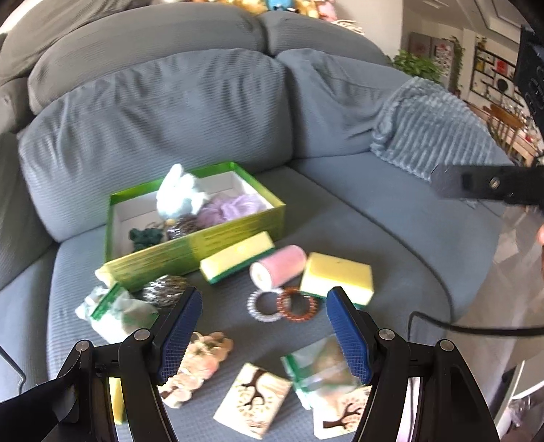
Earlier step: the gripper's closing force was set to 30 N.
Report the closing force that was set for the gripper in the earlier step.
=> The gripper's closing force was set to 30 N.
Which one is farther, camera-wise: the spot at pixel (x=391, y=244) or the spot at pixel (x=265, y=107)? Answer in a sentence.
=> When the spot at pixel (x=391, y=244) and the spot at pixel (x=265, y=107) are compared by camera distance, the farther is the spot at pixel (x=265, y=107).
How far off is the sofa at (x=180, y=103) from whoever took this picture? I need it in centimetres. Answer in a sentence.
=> The sofa at (x=180, y=103) lies at roughly 37.9 cm from the camera.
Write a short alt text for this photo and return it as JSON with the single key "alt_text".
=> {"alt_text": "A gray sofa with an open green and white box and various small items spread over its seat, with black gripper fingers in the foreground."}
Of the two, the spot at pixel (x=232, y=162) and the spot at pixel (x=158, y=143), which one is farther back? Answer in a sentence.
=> In this photo, of the spot at pixel (x=232, y=162) and the spot at pixel (x=158, y=143), the more distant one is the spot at pixel (x=232, y=162).
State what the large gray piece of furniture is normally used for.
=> It is normally used for sitting or lounging on.
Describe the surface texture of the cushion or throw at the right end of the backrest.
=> It has a wavy, ribbed texture.
